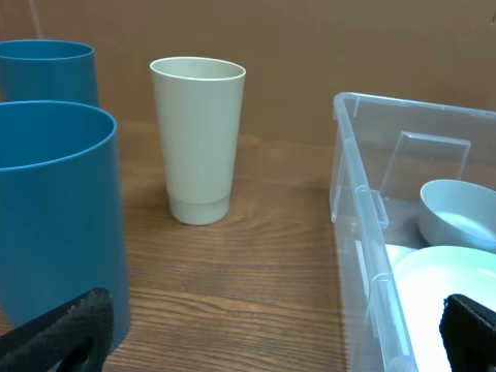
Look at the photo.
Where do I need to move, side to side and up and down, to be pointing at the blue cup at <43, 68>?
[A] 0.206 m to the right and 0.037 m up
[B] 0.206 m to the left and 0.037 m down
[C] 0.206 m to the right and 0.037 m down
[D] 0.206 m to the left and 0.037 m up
[D] 0.206 m to the left and 0.037 m up
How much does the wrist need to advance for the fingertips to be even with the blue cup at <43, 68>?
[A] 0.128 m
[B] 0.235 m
[B] 0.235 m
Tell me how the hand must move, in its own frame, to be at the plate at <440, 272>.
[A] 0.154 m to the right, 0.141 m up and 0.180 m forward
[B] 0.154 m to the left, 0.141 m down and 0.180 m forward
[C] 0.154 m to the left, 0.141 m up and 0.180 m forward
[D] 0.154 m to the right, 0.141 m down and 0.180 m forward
[D] 0.154 m to the right, 0.141 m down and 0.180 m forward
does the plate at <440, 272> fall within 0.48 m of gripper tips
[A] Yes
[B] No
[A] Yes
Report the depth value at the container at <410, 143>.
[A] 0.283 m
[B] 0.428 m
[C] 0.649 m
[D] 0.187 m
[B] 0.428 m
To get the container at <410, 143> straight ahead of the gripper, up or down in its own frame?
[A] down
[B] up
[A] down
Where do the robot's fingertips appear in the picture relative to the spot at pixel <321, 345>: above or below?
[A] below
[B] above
[B] above
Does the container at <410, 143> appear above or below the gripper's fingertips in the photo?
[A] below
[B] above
[B] above
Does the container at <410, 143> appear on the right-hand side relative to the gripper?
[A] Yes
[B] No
[A] Yes
